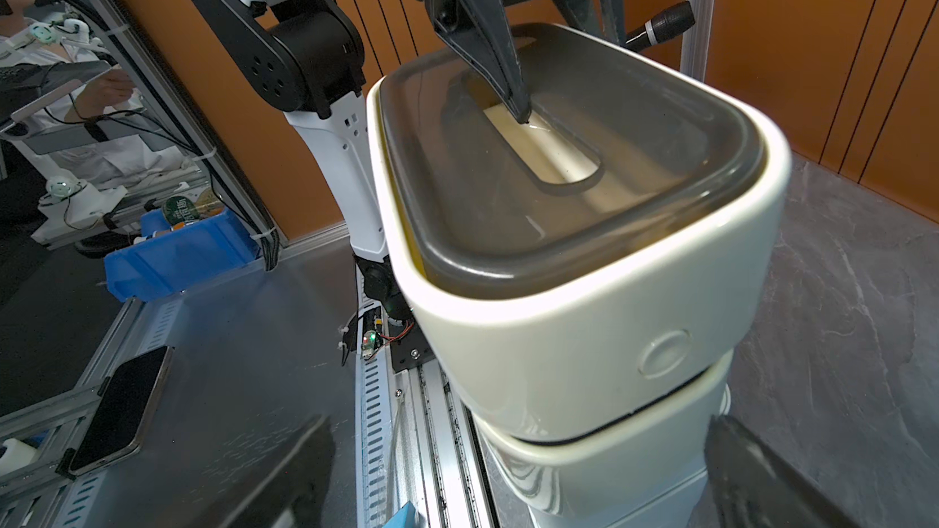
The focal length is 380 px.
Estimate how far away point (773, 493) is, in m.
0.071
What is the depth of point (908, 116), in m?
0.567
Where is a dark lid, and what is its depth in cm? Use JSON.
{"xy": [523, 211], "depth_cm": 10.2}
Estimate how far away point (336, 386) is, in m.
0.527
